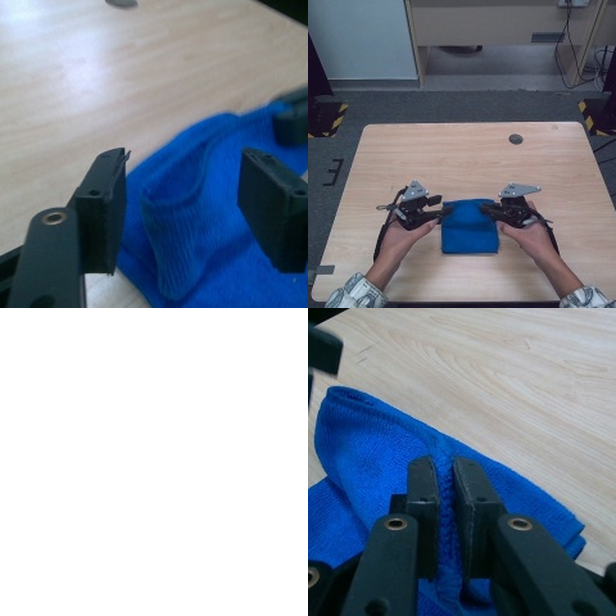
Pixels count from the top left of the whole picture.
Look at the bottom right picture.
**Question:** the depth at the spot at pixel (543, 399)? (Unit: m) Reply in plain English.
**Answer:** The spot at pixel (543, 399) sits 0.241 metres from the camera.

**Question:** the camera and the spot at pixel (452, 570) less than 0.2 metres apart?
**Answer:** yes

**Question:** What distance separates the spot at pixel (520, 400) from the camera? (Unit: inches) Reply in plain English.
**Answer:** In this image, the depth of the spot at pixel (520, 400) is roughly 9.6 inches.

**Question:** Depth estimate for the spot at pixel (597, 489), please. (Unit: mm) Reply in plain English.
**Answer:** The z-distance from the camera to the spot at pixel (597, 489) is 184 millimetres.

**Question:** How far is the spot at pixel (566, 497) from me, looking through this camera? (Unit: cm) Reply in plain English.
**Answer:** The spot at pixel (566, 497) lies at roughly 18.2 centimetres from the camera.

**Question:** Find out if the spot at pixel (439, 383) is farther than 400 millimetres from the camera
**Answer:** no

